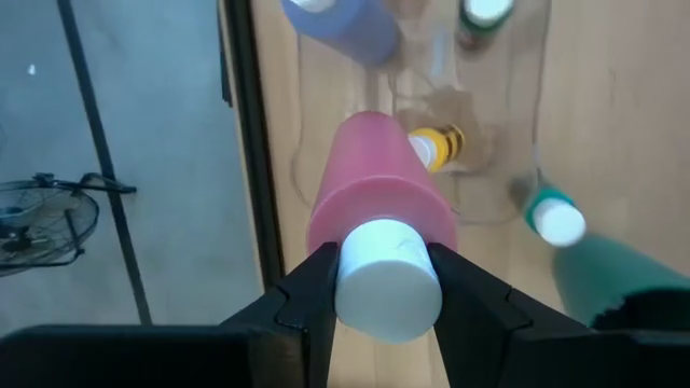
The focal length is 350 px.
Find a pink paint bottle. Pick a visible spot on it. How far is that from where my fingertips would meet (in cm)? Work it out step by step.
Where the fingertips would meet: pixel (380, 258), depth: about 11.0 cm
Pink paint bottle: pixel (382, 213), depth: about 10.6 cm
Ahead = object depth - fingertip depth = 10.6 - 11.0 = -0.4 cm
Right of the fingertips: about 0.0 cm
Down from the fingertips: about -1.4 cm
Total distance = sqrt(ahead^2 + right^2 + down^2) = sqrt((-0.4)^2 + 0.0^2 + (-1.4)^2) = 1.5 cm
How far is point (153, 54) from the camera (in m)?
1.313
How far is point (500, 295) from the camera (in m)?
0.071
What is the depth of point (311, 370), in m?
0.068
